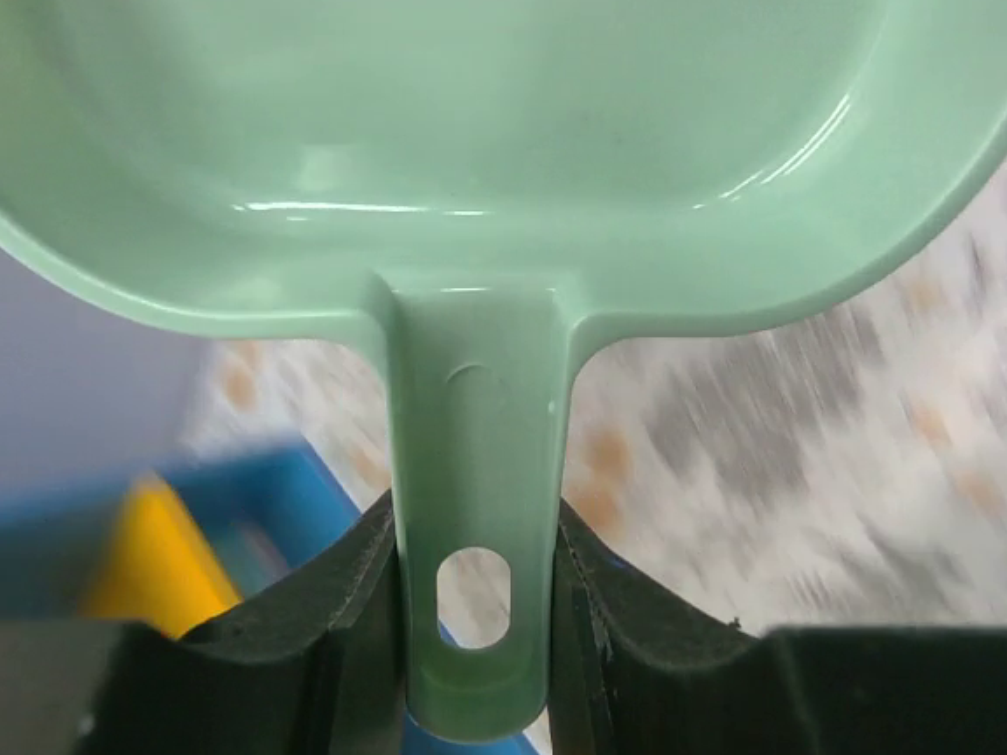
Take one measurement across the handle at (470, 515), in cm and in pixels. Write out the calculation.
Actual size ≈ 2.5 cm
Endpoints: (397, 515), (556, 515)
Apparent size = 556 - 397 = 159 px
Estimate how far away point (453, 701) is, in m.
0.119
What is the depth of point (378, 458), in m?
0.532
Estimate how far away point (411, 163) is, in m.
0.111
